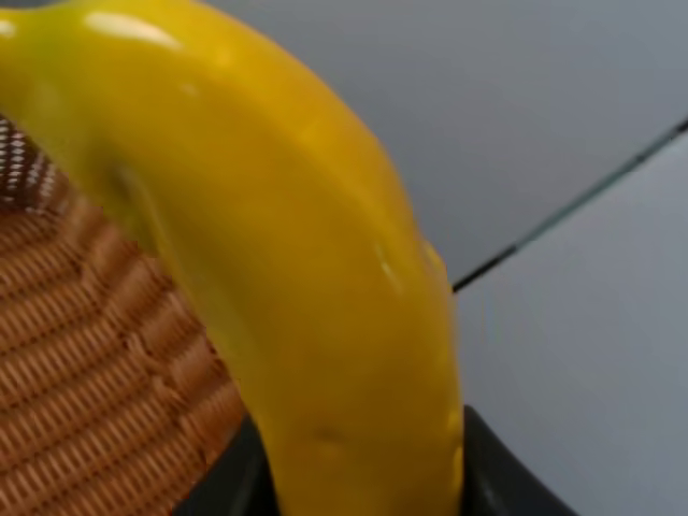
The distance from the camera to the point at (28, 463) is 305 millimeters.
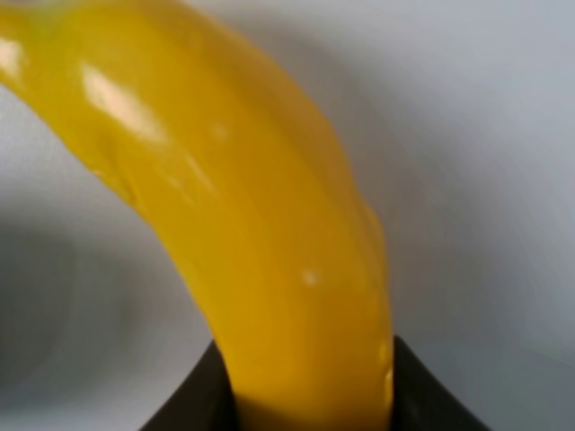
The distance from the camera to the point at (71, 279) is 140 millimeters.
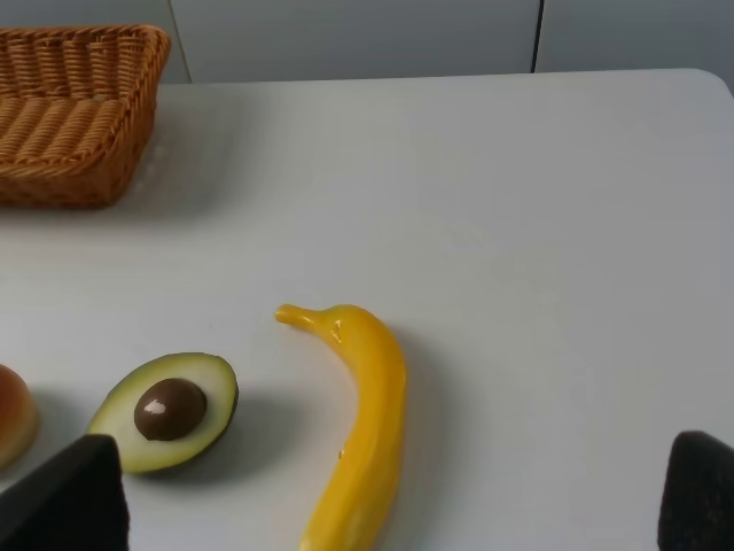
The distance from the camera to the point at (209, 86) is 699 millimeters.
